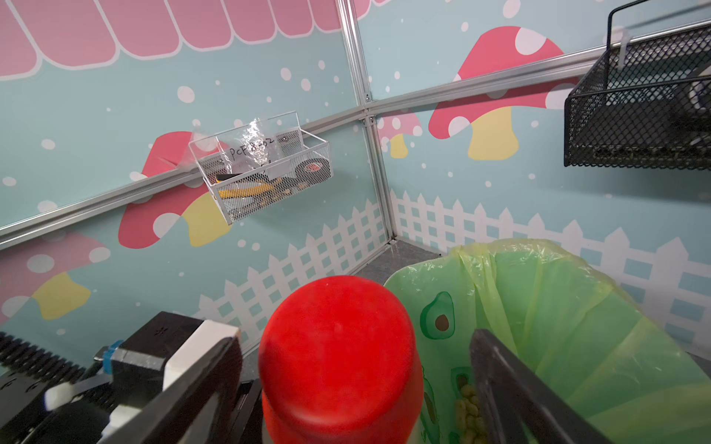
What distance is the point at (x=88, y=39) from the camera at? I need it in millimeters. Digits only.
429
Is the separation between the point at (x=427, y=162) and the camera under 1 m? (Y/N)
Y
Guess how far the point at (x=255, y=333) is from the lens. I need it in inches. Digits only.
27.7
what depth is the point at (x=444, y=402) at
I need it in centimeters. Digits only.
29.8
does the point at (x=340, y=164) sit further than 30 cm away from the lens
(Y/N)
Y
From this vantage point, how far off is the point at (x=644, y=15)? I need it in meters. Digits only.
0.327
